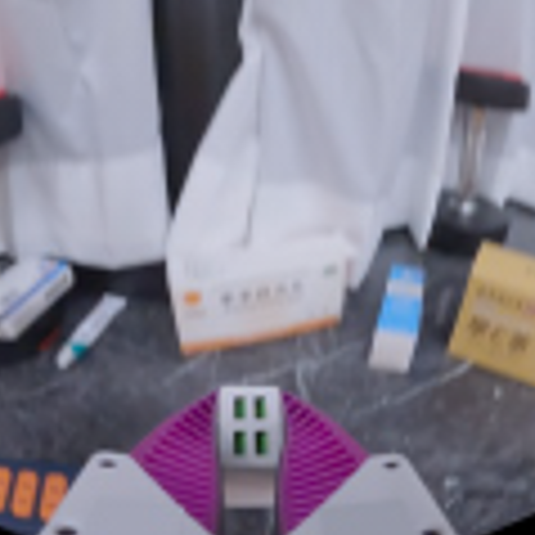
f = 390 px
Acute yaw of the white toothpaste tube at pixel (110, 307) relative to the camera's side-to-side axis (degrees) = 81
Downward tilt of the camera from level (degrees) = 31
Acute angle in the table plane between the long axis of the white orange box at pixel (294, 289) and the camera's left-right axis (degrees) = 18
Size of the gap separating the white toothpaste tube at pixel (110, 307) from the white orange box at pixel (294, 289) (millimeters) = 93
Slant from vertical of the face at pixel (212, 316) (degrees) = 2
